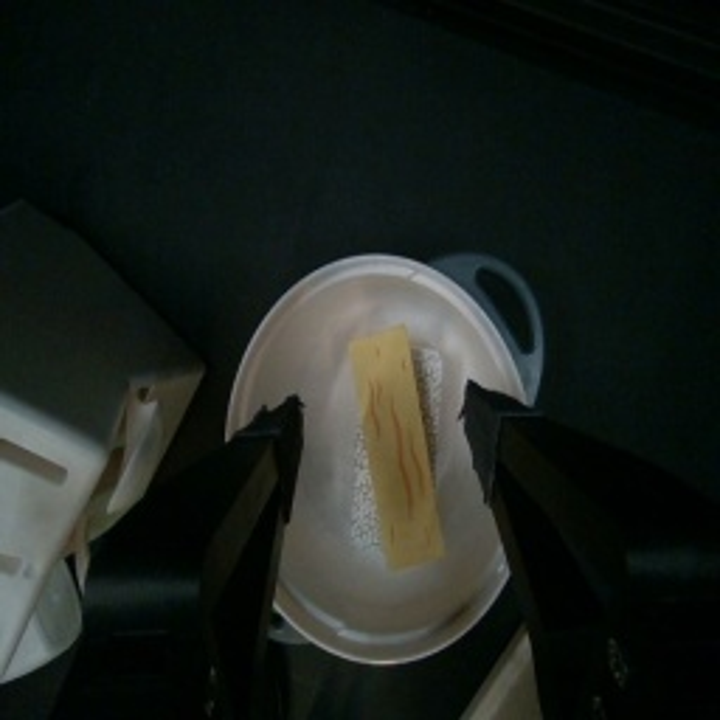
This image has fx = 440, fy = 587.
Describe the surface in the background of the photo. A plain, dark surface
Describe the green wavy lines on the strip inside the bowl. The wavy lines on the strip are reddish-orange, not green.
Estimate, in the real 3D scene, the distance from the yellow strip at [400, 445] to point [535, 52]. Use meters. 0.154 m
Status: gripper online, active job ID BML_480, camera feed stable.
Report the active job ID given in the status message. The active job ID is BML_480.
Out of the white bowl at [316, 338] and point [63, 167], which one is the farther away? Point [63, 167]
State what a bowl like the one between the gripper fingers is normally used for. Holding or serving food
